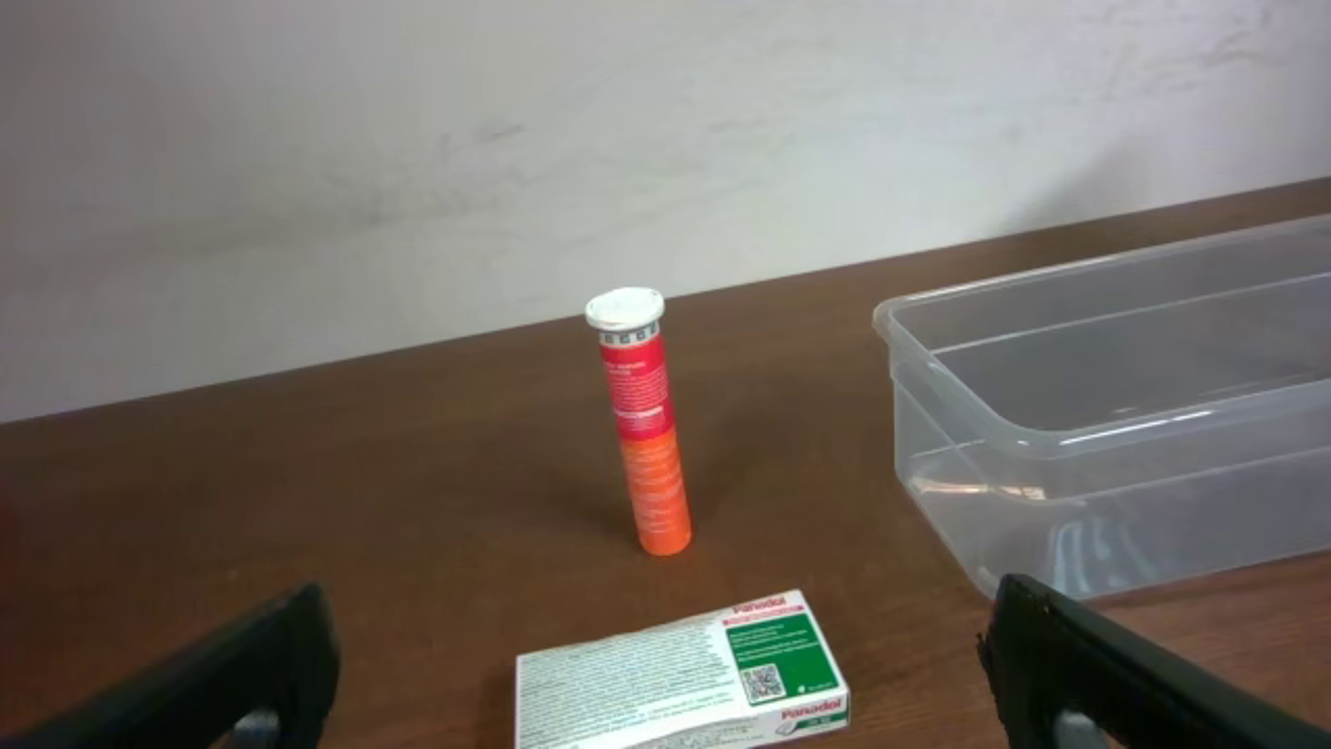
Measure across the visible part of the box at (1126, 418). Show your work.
Real span ≈ 16.1 cm
Edge pixels: (1097, 261), (1158, 582)
Span in the image = √((1158 − 1097)² + (582 − 261)²) = 327 px
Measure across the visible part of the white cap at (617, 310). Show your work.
Real span ≈ 3.3 cm
Edge pixels: (585, 310), (662, 310)
Span in the image = 662 − 585 = 77 px
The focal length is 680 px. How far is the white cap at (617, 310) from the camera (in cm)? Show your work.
Depth = focal length × real span ÷ span in the image = 680 × 3.3 ÷ 77 = 29.1 cm
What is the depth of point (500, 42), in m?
0.528
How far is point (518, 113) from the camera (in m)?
0.553
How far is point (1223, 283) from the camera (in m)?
0.362
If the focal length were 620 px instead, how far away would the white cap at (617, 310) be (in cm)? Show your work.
Depth = focal length × real span ÷ span in the image = 620 × 3.3 ÷ 77 = 26.6 cm
